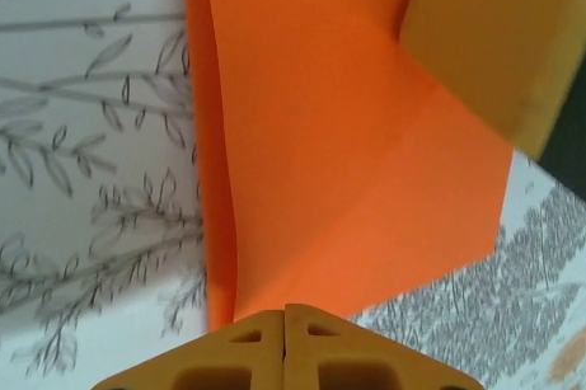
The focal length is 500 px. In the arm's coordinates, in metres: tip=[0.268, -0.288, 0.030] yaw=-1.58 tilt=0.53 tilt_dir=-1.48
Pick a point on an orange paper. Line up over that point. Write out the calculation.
Orange paper: at (323, 197)
Spot straight below the gripper: (237, 275)
Error right in the image: about 0.022 m
Error up in the image: about 0.013 m
Image right, in the arm's axes = (cos(yaw), sin(yaw)) = (cos(-1.58), sin(-1.58)) = (-0.009, -1.000)
Image up, in the arm's axes = (-sin(yaw), cos(yaw)) = (1.000, -0.009)
Move = error right * image right + error up * image up = 0.022 * (-0.009, -1.000) + 0.013 * (1.000, -0.009) = (0.013, -0.022) m
Goal = tip + move = (0.268, -0.288) + (0.013, -0.022) = (0.281, -0.310) m
Length of the move = sqrt(0.013^2 + (-0.022)^2) = 0.026 m
Lined up before moving (within 0.02 m)? 0.026 >= 0.02, so no
